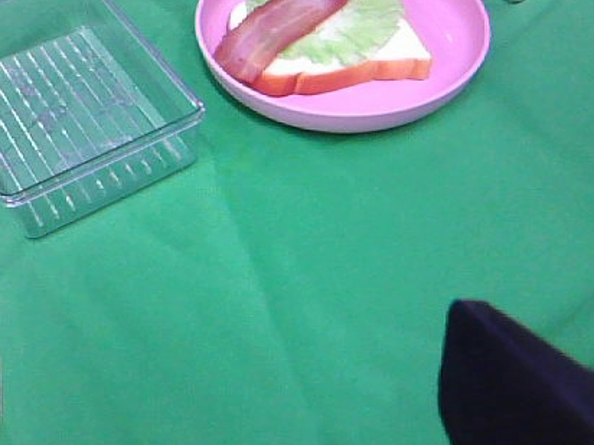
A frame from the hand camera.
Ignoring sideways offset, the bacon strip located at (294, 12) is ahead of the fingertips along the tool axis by 16.8 in.
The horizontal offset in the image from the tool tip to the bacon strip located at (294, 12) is 2.5 in to the right.
